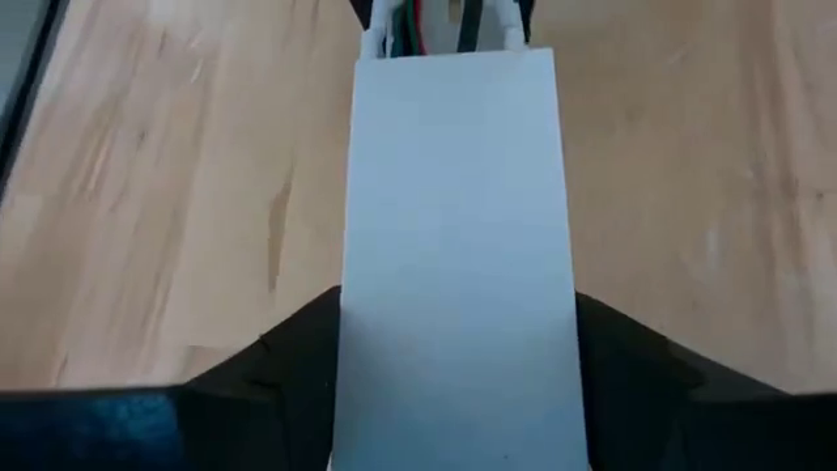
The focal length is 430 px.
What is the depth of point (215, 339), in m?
0.14
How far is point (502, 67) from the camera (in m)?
0.10
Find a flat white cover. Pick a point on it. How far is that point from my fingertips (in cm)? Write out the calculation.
Where the fingertips would meet: pixel (458, 308), depth ≈ 10.9 cm
Flat white cover: pixel (451, 236), depth ≈ 8.8 cm
Forward = object depth - fingertip depth = 8.8 - 10.9 = -2.1 cm
Right of the fingertips ≈ -0.3 cm
Down from the fingertips ≈ -1.9 cm
Straight-line distance = sqrt(forward^2 + right^2 + down^2) = sqrt((-2.1)^2 + (-0.3)^2 + (-1.9)^2) = 2.8 cm
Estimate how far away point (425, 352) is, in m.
0.08
